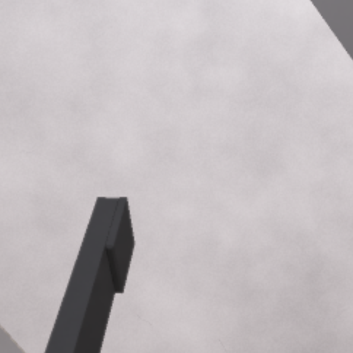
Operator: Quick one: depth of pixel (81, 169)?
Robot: 10.5 in
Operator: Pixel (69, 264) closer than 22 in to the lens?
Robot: yes
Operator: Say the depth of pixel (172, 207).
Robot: 10.4 in
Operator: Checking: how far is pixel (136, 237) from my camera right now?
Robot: 10.5 in
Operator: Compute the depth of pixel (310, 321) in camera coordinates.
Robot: 10.3 in
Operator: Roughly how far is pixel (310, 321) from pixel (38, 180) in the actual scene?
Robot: 5.7 in
